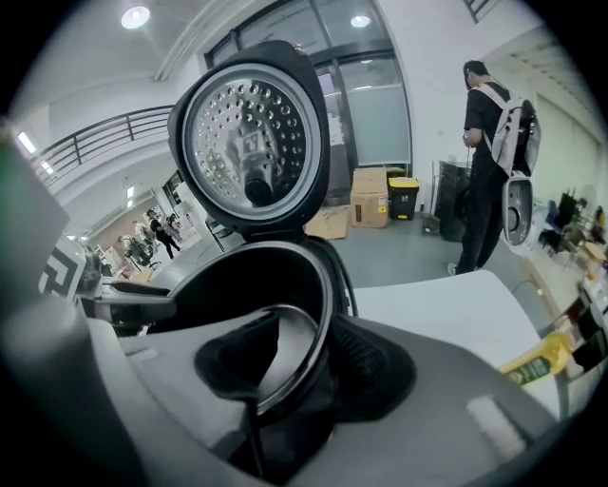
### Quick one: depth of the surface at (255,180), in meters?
0.202

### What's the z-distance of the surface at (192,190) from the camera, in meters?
0.215

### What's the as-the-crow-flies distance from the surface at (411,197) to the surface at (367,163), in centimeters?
96.7

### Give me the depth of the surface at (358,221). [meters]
1.882

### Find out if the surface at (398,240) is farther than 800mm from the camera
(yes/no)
Yes

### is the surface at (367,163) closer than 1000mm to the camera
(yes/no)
No

